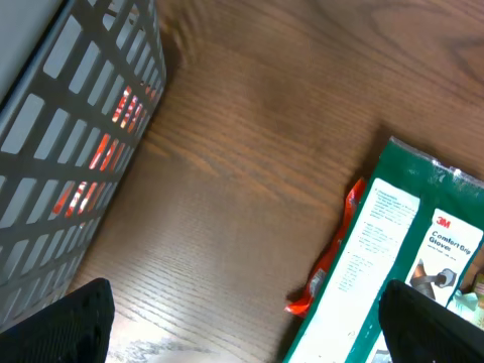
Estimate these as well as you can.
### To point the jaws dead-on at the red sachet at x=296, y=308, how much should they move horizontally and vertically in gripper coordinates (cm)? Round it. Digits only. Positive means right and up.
(6, -21)

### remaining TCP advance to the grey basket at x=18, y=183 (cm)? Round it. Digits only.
6

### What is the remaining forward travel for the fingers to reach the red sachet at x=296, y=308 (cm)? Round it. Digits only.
19

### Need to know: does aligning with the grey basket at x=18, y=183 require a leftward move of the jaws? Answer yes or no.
yes

